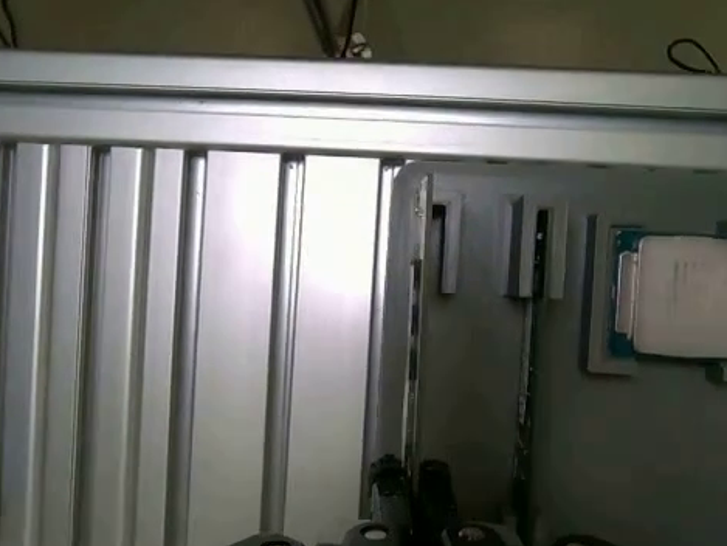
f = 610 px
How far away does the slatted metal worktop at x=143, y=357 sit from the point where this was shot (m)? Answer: Looks like 0.244 metres.
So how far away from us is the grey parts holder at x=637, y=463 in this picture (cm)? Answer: Around 22.4 centimetres.
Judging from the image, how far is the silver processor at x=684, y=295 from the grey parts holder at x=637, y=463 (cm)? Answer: Somewhere around 6.5 centimetres.
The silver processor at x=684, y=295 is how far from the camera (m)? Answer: That's 0.213 metres.
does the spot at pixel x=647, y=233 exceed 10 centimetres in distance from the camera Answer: Yes
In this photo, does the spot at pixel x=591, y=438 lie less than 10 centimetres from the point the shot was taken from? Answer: No
